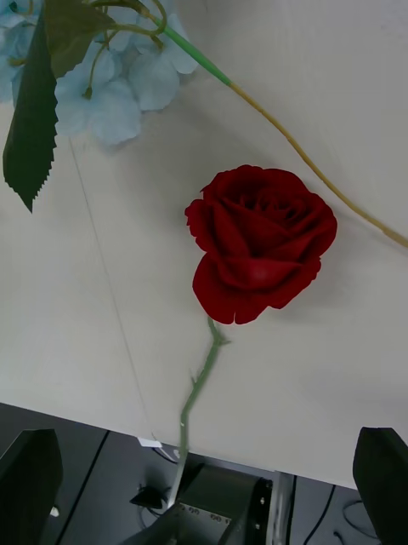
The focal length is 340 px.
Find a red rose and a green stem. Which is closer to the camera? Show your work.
Red rose: at (255, 239), depth ≈ 16.9 cm
Green stem: at (217, 337), depth ≈ 27.9 cm
Comparison: 16.9 < 27.9
Closer: red rose
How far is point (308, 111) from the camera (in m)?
0.191
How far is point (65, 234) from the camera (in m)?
0.304
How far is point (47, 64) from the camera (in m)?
0.134
